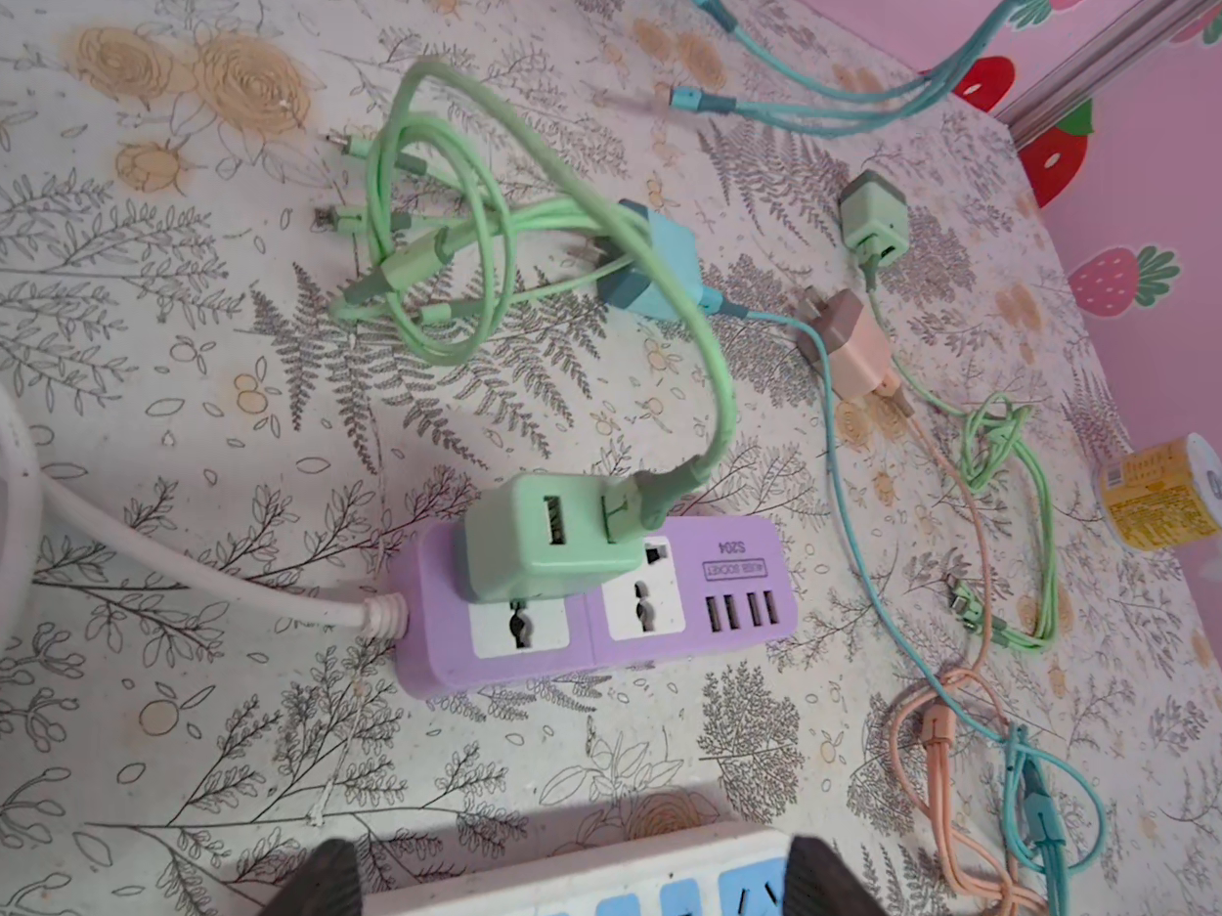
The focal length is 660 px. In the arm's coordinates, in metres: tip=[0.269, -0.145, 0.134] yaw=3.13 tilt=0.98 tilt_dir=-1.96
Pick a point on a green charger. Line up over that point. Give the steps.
Green charger: at (545, 540)
Spot straight below the gripper: (360, 843)
Offset right in the image ≈ 0.019 m
Offset up in the image ≈ 0.067 m
Image right, in the arm's axes = (cos(yaw), sin(yaw)) = (cos(3.13), sin(3.13)) = (-1.000, 0.012)
Image up, in the arm's axes = (-sin(yaw), cos(yaw)) = (-0.012, -1.000)
Move = offset right * image right + offset up * image up = 0.019 * (-1.000, 0.012) + 0.067 * (-0.012, -1.000) = (-0.020, -0.067) m
Goal = tip + move = (0.269, -0.145) + (-0.020, -0.067) = (0.249, -0.212) m
Length of the move = sqrt((-0.020)^2 + (-0.067)^2) = 0.070 m
Already lined up (within 0.02 m)? 0.070 >= 0.02, so no
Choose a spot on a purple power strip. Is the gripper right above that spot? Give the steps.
Purple power strip: at (578, 613)
Spot straight below the gripper: (360, 843)
Offset right in the image ≈ 0.055 m
Offset up in the image ≈ 0.064 m
Image right, in the arm's axes = (cos(yaw), sin(yaw)) = (cos(3.13), sin(3.13)) = (-1.000, 0.012)
Image up, in the arm's axes = (-sin(yaw), cos(yaw)) = (-0.012, -1.000)
Move = offset right * image right + offset up * image up = 0.055 * (-1.000, 0.012) + 0.064 * (-0.012, -1.000) = (-0.056, -0.063) m
Goal = tip + move = (0.269, -0.145) + (-0.056, -0.063) = (0.213, -0.208) m
Length of the move = sqrt((-0.056)^2 + (-0.063)^2) = 0.084 m
Lined up (within 0.02 m)? 0.084 >= 0.02, so no
